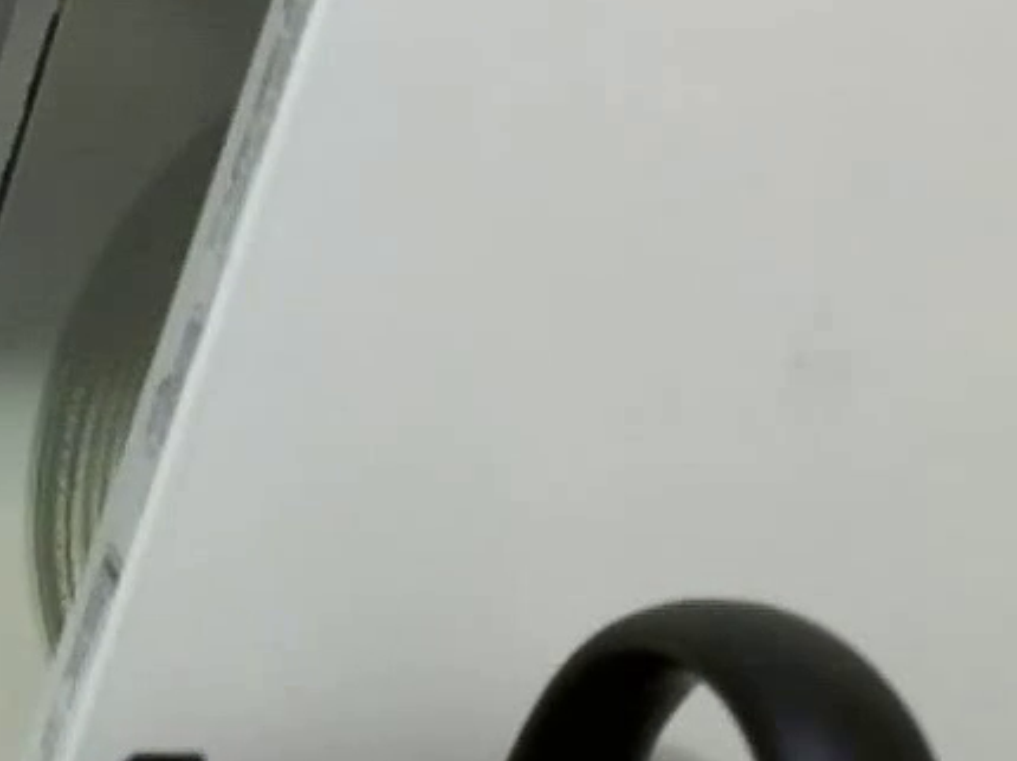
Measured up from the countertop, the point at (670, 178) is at 0.00 meters.
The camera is 0.21 meters above the countertop.
